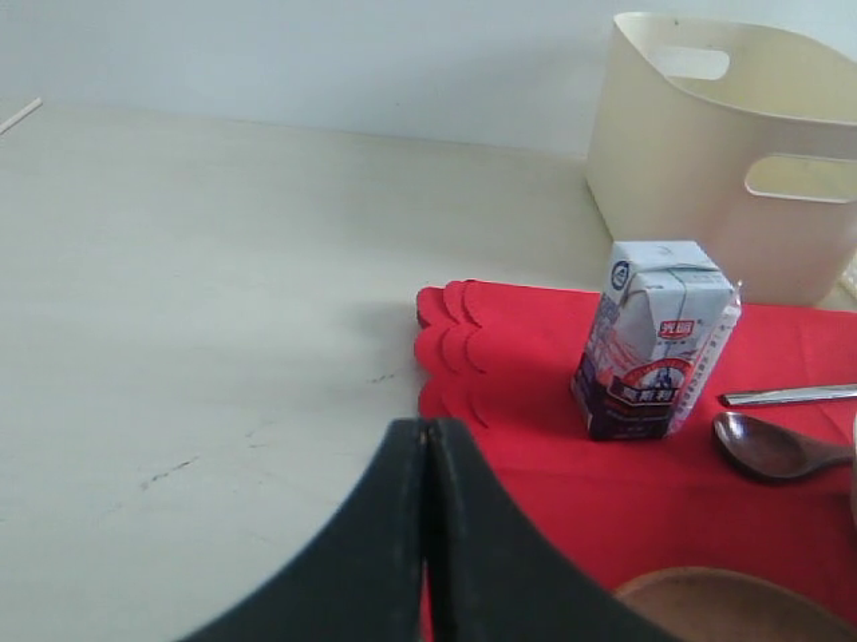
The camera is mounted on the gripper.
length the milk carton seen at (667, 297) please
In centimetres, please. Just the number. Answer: 11
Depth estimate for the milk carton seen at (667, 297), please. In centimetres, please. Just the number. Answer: 29
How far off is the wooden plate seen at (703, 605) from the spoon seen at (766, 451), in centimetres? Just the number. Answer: 11
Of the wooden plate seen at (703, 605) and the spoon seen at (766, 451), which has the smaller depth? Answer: wooden plate
